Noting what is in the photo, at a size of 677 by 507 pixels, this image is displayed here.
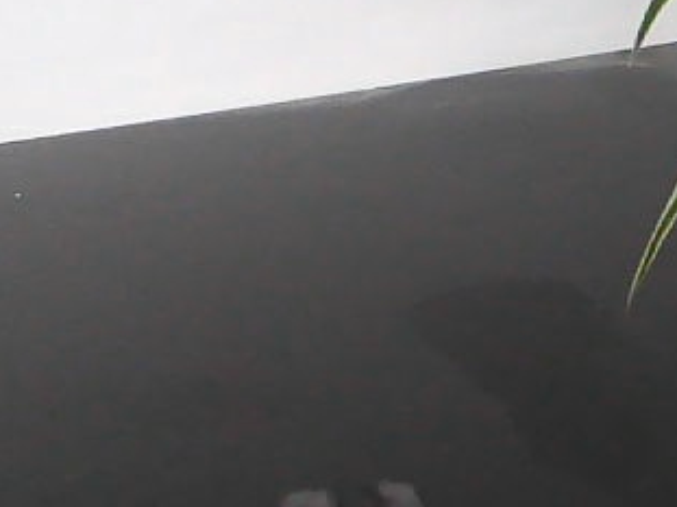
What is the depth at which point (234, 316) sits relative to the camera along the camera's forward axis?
525 millimetres

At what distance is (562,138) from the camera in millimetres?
677

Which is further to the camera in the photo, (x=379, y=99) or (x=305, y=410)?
(x=379, y=99)

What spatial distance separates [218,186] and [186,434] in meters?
0.261

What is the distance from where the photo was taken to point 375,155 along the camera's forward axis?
2.258 ft

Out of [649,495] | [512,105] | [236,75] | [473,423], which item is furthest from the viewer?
[236,75]

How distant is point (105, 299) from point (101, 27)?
328mm

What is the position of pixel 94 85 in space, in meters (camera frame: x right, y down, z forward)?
(-0.188, -0.130, 0.836)

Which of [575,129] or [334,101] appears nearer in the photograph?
[575,129]

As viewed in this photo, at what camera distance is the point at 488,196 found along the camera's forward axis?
61.5 centimetres

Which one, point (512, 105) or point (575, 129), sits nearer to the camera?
point (575, 129)

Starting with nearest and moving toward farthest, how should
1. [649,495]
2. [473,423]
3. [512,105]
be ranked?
1. [649,495]
2. [473,423]
3. [512,105]

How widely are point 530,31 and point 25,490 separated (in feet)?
1.850

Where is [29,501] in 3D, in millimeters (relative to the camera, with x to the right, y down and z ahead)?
(-120, 96, 413)

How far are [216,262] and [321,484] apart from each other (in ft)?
0.682

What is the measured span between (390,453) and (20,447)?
0.518 feet

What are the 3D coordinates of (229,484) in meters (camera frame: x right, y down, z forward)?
(-0.042, 0.089, 0.407)

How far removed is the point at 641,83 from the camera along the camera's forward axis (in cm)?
74.3

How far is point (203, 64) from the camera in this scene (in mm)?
832

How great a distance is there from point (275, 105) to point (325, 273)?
286 millimetres

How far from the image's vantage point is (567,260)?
536 millimetres

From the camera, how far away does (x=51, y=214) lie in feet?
2.202

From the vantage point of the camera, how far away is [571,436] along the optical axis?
40.8cm
